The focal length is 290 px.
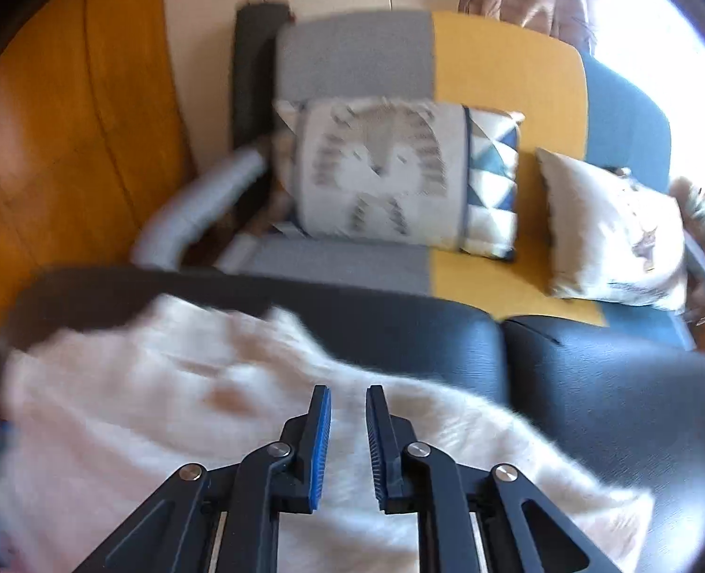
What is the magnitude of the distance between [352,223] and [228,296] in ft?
1.210

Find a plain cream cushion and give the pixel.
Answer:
[608,233]

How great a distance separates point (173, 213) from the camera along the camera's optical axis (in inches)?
14.93

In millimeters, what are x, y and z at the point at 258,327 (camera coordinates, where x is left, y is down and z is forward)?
(53, 22, 156)

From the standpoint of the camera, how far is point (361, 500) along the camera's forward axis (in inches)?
3.52

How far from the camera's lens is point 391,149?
1.583 feet

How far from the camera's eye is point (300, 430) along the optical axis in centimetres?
8.3

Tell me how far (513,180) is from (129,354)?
2.065ft

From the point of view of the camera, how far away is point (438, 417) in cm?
10.6

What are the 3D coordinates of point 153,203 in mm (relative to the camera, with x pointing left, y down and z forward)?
(700, -315, 822)

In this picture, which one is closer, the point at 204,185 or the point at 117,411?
the point at 117,411

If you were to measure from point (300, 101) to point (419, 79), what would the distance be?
0.264m

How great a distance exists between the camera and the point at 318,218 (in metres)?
0.553

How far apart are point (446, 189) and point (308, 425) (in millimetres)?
486

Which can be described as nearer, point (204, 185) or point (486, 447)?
point (486, 447)

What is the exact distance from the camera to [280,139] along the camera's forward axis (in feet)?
1.760

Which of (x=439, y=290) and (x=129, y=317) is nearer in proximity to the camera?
(x=129, y=317)

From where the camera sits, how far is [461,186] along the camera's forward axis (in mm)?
470
